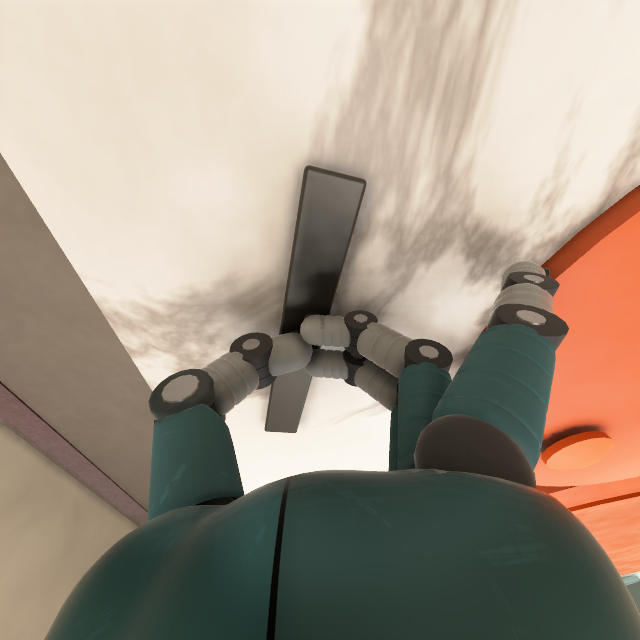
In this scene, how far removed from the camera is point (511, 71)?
0.286 feet

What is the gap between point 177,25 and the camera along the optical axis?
76mm

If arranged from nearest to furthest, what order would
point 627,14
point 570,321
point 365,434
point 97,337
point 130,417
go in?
1. point 627,14
2. point 570,321
3. point 365,434
4. point 97,337
5. point 130,417

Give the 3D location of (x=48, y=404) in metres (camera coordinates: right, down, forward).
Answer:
(-1.363, 0.424, 1.211)

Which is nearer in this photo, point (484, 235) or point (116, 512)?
point (484, 235)

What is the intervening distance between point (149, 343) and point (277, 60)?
5.79 inches

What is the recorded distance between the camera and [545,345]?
0.062 m

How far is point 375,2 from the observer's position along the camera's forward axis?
0.249 ft

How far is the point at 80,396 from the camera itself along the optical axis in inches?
47.04

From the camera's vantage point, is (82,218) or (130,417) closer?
(82,218)

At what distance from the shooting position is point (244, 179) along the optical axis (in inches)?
3.93

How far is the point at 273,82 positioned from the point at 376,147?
0.043 m

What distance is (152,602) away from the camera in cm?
2.9

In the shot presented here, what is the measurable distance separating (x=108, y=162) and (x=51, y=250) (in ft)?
3.593

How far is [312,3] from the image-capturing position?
0.246 feet

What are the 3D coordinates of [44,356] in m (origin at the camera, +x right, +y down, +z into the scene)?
(-1.194, 0.158, 1.045)

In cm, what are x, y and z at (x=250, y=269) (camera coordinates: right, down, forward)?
(-3.5, -2.6, 12.2)

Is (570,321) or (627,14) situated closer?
(627,14)

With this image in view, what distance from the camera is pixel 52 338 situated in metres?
0.997

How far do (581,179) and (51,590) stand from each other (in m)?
2.745

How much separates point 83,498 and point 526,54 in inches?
105.52

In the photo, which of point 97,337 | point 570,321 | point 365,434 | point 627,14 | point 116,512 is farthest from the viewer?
point 116,512

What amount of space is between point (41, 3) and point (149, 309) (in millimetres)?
107
